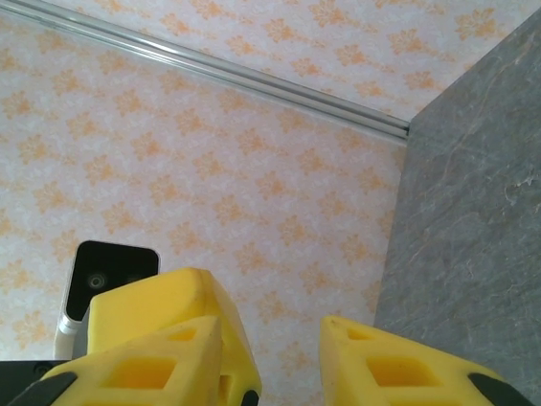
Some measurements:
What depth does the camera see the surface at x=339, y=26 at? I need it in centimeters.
Roughly 55.3 cm.
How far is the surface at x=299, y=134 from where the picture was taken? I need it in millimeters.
Roughly 743 mm.
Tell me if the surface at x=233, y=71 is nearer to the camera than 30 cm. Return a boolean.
False
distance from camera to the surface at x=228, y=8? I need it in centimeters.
Roughly 58.4 cm.
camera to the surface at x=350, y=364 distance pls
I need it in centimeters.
Roughly 6.8 cm.
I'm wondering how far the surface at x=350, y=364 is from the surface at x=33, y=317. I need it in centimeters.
Roughly 69.5 cm.
